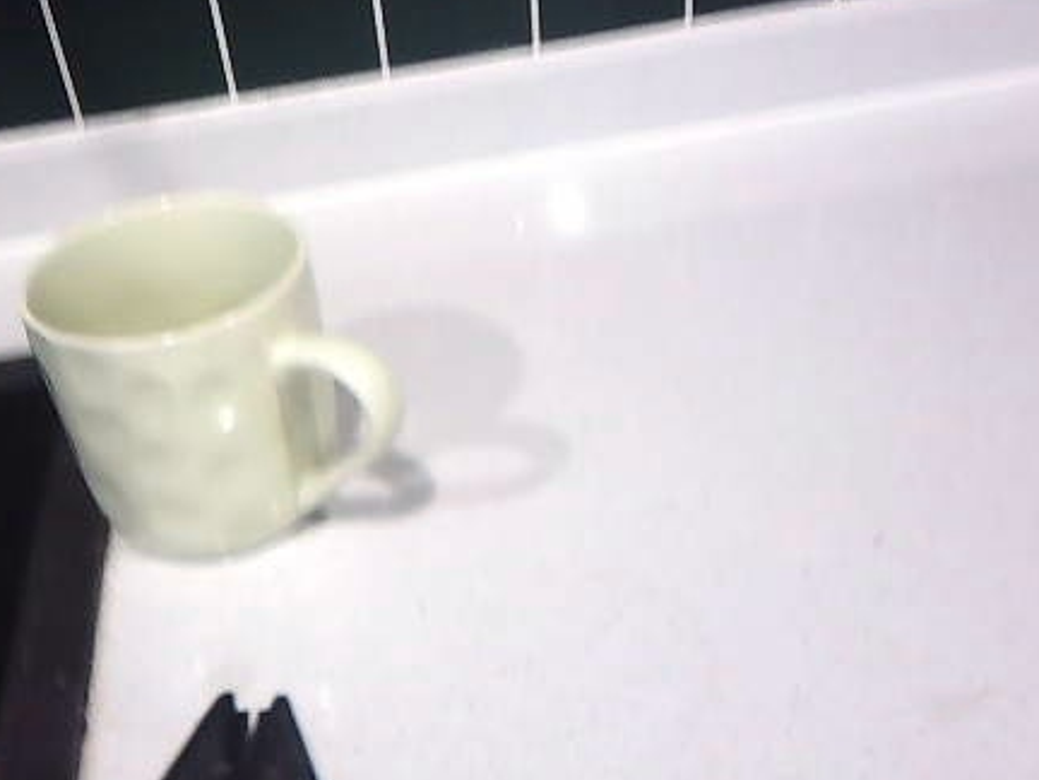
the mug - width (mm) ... 86
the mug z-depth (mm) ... 305
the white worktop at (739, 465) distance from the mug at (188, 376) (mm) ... 181
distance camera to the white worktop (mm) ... 356
